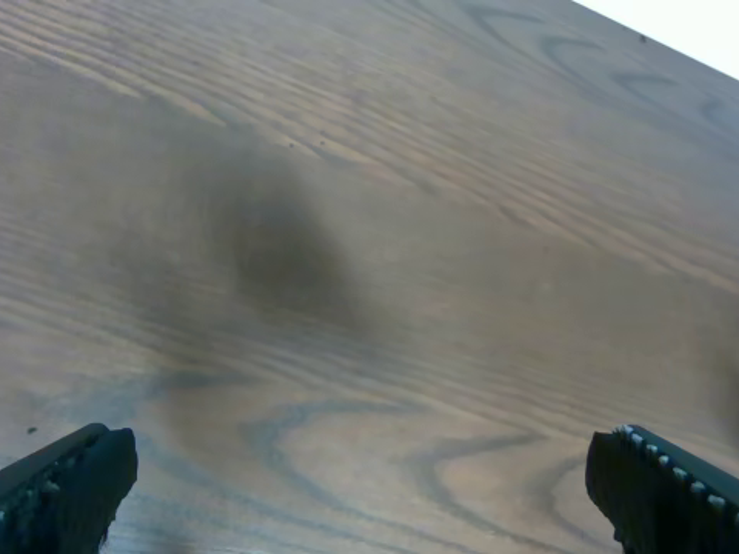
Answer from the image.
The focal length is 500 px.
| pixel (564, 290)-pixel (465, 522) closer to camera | pixel (465, 522) |
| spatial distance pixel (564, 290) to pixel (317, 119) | 25.5cm |
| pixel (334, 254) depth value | 37.0cm |
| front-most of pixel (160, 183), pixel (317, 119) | pixel (160, 183) |
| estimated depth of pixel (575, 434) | 38.5cm |
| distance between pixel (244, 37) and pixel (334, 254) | 20.4cm |
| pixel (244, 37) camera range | 41.4cm |
